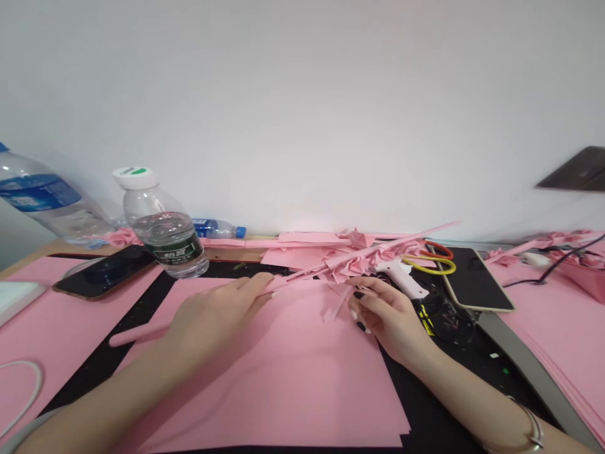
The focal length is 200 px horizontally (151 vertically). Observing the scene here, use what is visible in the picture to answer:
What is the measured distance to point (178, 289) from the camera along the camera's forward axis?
1.008 ft

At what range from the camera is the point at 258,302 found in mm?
223

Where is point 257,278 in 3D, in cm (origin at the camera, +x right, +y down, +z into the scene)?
(-5.1, 7.8, 22.3)

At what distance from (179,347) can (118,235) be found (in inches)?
10.25

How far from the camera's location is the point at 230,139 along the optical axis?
4.728ft

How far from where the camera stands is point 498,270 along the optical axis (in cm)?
38.1

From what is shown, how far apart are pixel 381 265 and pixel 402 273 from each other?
0.118ft

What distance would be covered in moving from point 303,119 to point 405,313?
1.449 metres

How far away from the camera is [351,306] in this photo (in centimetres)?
24.8

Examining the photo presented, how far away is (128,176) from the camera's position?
188 mm

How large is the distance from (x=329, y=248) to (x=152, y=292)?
1.022 feet

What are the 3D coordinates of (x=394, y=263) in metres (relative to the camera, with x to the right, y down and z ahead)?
(0.164, 0.088, 0.354)

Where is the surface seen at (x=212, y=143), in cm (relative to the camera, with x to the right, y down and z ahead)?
(-68.6, -83.9, 150.9)

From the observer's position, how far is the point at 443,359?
20.5cm

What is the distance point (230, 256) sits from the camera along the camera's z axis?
1.249 ft

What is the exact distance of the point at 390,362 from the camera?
0.249 m
